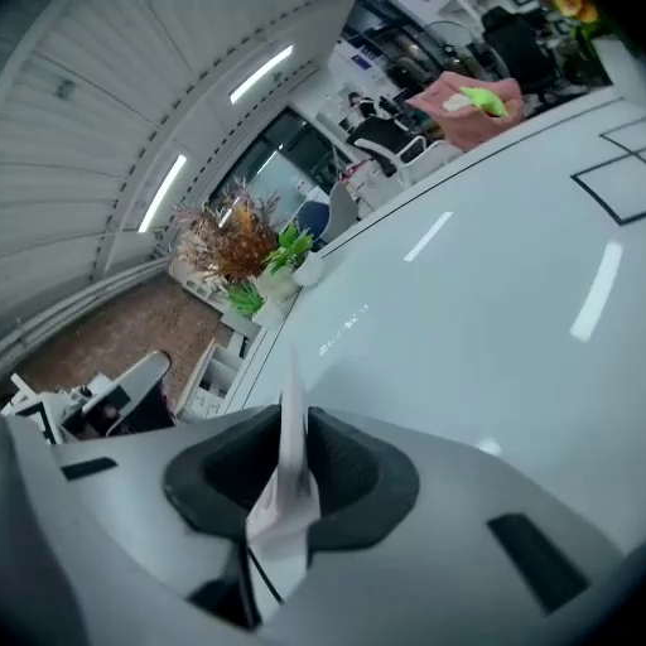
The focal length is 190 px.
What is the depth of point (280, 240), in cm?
29.8
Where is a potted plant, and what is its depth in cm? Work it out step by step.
Location: (293, 254)
Opposite edges: (291, 272), (310, 234)
Size in pixels = sqrt((310 - 291)^2 + (272 - 234)^2) = 42 px
True size ≈ 7.3 cm
Depth = focal length * true size / size in pixels = 190 * 7.3 / 42 = 33.0 cm
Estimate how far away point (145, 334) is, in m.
2.371
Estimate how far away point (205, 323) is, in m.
3.558
